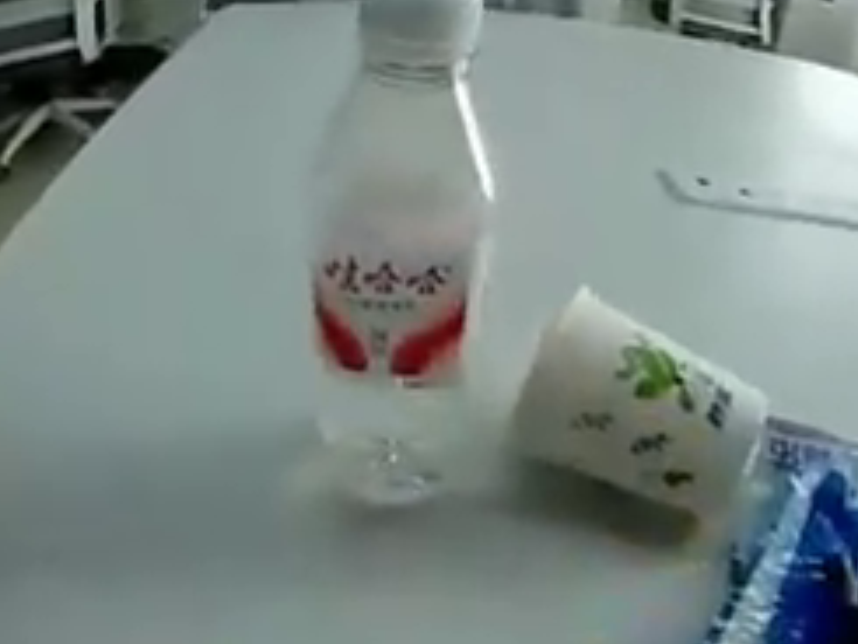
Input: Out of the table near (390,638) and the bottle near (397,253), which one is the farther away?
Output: table
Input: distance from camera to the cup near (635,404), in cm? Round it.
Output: 25
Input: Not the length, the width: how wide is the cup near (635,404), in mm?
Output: 56
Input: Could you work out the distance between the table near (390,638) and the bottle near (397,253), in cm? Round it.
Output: 12
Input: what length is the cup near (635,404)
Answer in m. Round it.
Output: 0.08
